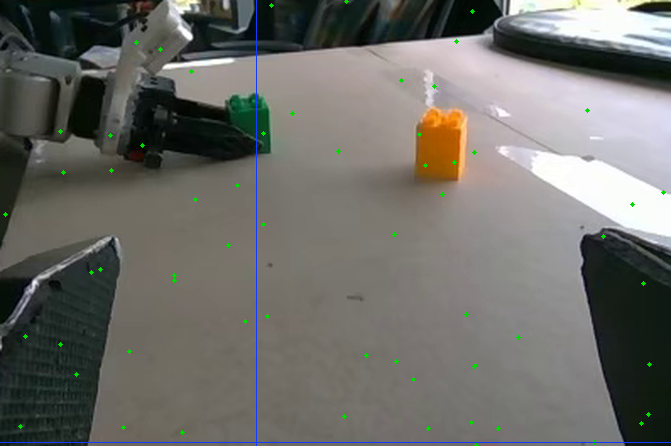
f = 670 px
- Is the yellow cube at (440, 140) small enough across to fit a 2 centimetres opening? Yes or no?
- No.
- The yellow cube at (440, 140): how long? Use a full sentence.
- At its longest, the yellow cube at (440, 140) measures roughly 4.8 centimetres.
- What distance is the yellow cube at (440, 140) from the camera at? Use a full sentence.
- The yellow cube at (440, 140) has a depth from the camera of 43.6 centimetres.
